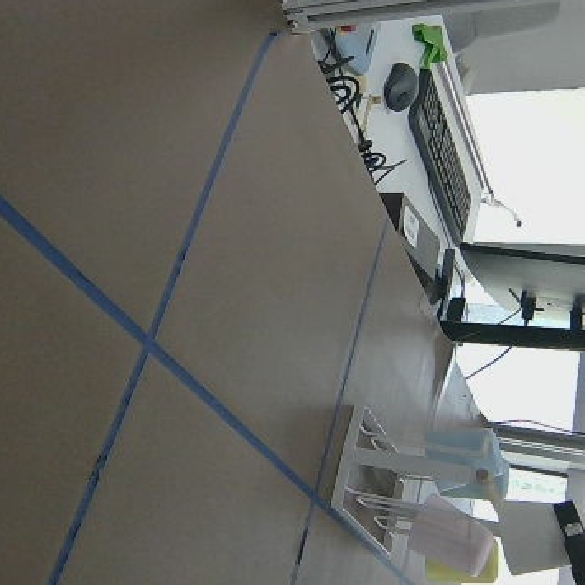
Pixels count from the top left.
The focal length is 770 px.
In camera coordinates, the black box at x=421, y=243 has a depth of 133.1 centimetres.
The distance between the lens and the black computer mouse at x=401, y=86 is 134.5 centimetres.
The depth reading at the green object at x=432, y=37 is 152.4 centimetres.
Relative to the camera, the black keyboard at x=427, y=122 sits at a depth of 150.5 centimetres.
